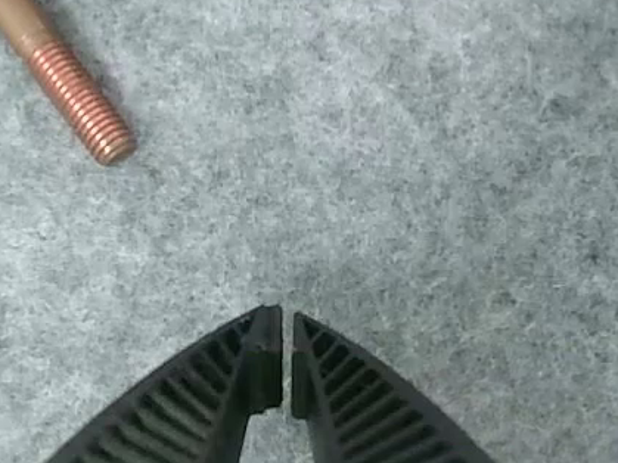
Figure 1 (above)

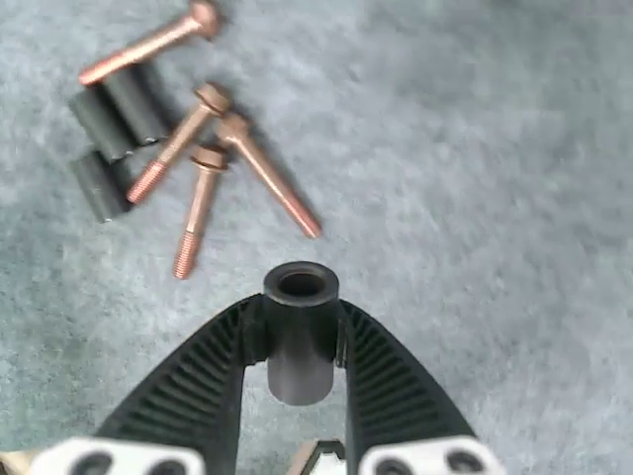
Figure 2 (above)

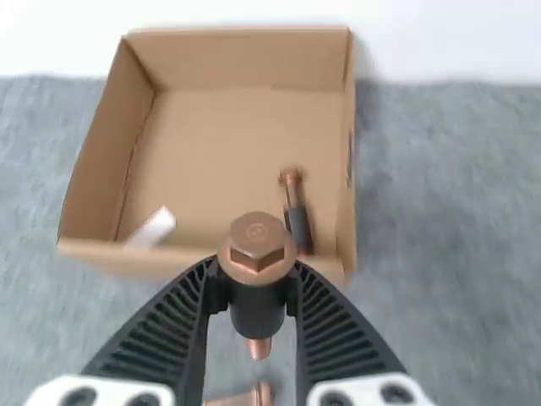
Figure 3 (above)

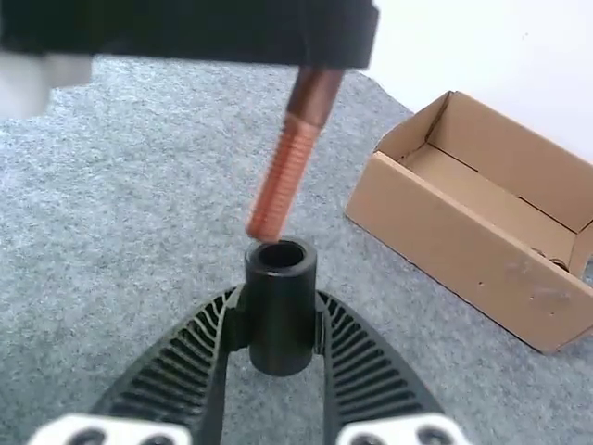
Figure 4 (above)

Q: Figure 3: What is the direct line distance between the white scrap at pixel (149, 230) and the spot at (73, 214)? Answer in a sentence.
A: The straight-line distance between the white scrap at pixel (149, 230) and the spot at (73, 214) is 6.8 cm.
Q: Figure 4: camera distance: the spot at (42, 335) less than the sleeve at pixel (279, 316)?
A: no
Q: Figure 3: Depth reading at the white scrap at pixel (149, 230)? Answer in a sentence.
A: The distance from the camera to the white scrap at pixel (149, 230) comes out to 32.1 cm.
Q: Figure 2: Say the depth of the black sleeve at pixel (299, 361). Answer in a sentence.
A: The black sleeve at pixel (299, 361) appears at a camera distance of 11.8 cm.
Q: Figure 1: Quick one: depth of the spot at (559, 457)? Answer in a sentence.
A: The camera depth at the spot at (559, 457) is 13.6 cm.
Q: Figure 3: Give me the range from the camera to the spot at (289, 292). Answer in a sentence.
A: The spot at (289, 292) lies at roughly 12.0 cm from the camera.
